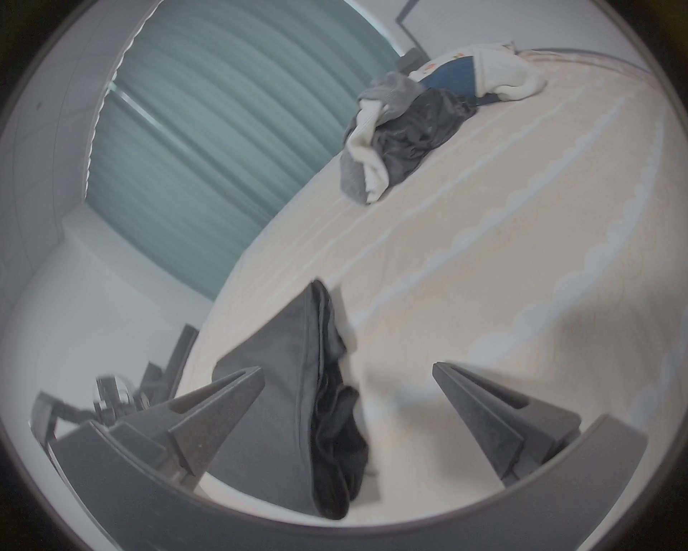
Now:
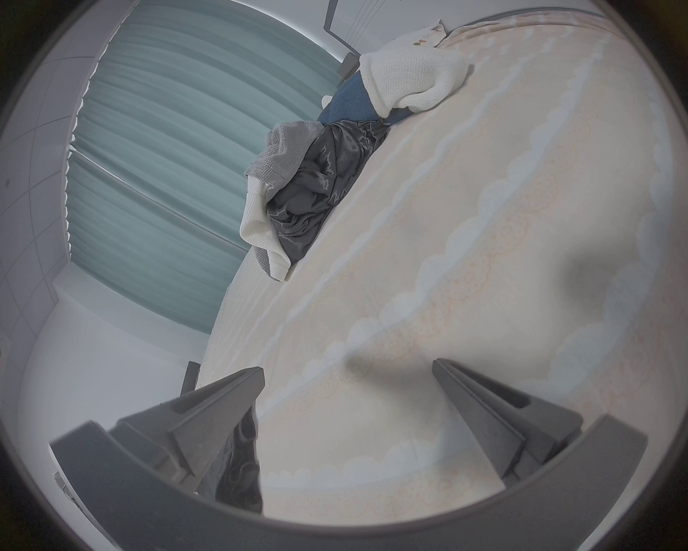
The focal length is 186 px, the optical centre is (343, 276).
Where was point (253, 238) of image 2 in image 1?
[359, 151]
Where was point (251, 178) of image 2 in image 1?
[367, 102]
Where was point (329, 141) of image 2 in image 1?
[432, 99]
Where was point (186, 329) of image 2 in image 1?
[188, 289]
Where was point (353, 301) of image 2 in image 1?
[503, 185]
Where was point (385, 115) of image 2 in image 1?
[480, 95]
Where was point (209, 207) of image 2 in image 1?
[240, 167]
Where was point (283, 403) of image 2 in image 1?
[425, 280]
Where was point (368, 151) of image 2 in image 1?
[462, 116]
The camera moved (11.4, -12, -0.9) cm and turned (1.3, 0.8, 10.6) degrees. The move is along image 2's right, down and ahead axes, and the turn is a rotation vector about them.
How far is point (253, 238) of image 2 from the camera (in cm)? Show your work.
Same point in image 1: (359, 151)
Lens distortion: too large to triangulate
Depth by eye ≈ 24.8 cm
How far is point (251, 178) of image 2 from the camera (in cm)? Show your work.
Same point in image 1: (367, 102)
Lens distortion: too large to triangulate
Depth by eye ≈ 22.9 cm
